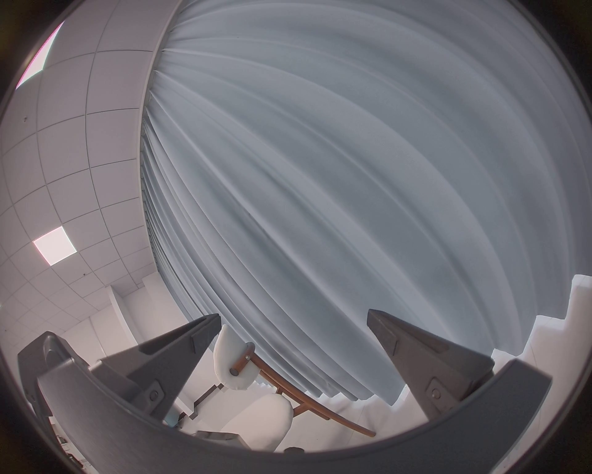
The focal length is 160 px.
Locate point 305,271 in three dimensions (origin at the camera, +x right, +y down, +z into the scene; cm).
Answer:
(3.1, 9.3, 45.1)

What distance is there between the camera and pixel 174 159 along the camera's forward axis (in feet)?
2.252

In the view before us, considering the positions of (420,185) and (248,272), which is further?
(248,272)

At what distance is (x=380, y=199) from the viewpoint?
33.4 cm

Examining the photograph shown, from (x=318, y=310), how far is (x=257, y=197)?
0.453m

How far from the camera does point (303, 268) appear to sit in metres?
0.453

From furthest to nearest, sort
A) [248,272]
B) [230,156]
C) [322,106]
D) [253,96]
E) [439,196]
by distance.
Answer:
[248,272] → [230,156] → [253,96] → [322,106] → [439,196]

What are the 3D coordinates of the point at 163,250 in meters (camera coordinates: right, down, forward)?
(-1.527, 0.134, 1.529)

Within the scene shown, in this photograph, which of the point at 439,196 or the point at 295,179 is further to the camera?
the point at 295,179

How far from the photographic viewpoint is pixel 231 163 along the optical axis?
51.8 cm

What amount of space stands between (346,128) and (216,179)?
59.4 centimetres

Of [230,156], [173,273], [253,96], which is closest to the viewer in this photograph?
[253,96]

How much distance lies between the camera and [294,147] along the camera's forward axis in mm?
362

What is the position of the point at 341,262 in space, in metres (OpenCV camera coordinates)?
(0.135, 0.070, 0.448)

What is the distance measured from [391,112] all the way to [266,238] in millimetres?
551

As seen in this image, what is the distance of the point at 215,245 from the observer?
717mm

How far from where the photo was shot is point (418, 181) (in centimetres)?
24.7

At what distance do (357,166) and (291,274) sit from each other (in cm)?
42.4

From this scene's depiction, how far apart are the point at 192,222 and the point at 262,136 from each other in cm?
63.8

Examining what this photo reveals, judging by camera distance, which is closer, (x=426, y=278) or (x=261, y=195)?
(x=426, y=278)

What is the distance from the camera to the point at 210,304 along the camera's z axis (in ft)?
3.729

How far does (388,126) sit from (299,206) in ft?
1.045

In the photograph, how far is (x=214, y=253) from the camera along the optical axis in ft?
2.379
